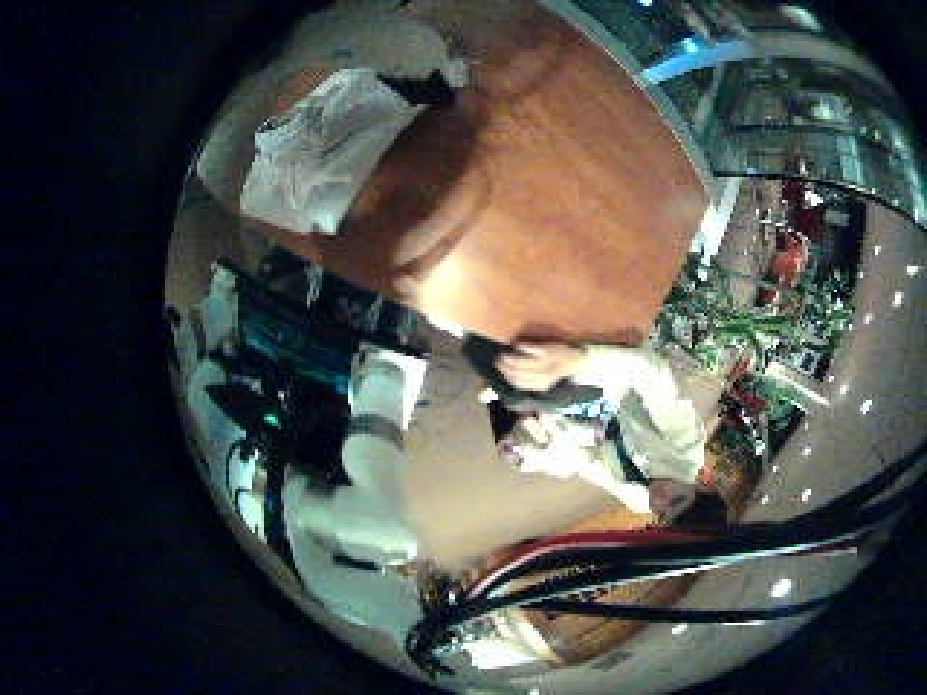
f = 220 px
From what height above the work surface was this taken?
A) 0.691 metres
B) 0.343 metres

B

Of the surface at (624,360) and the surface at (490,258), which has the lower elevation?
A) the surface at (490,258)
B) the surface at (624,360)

A

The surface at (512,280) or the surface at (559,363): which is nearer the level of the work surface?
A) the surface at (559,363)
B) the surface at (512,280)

B

